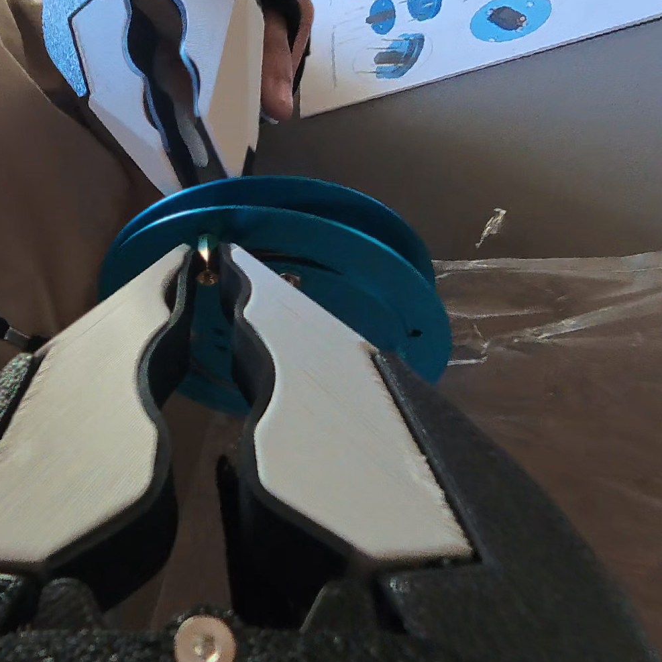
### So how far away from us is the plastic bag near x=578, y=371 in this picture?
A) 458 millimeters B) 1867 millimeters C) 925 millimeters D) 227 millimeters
D)

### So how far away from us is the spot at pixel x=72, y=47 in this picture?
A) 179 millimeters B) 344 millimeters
A)

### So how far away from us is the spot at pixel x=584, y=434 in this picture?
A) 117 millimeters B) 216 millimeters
B)

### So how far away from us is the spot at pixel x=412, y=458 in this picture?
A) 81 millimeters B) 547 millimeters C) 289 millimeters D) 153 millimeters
A)

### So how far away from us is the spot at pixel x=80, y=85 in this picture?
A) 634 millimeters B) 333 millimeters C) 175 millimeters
C)

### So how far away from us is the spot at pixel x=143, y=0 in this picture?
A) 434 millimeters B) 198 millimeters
B)

